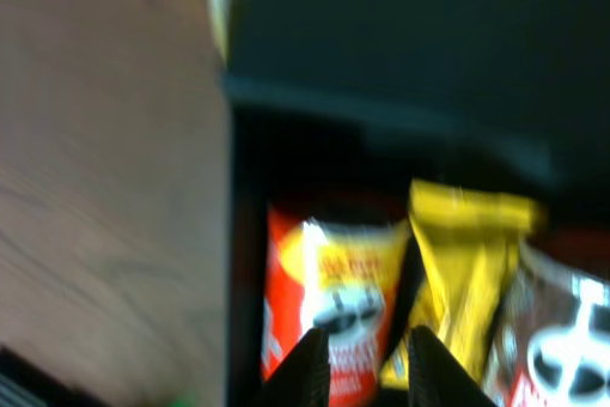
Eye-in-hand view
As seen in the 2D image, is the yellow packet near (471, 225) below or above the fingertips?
above
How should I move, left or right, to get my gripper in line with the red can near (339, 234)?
left
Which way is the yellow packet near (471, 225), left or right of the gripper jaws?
right
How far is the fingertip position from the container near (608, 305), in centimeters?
10 centimeters
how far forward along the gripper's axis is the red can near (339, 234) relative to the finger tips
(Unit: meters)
0.08 meters
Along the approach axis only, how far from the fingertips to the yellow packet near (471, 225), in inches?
4 inches
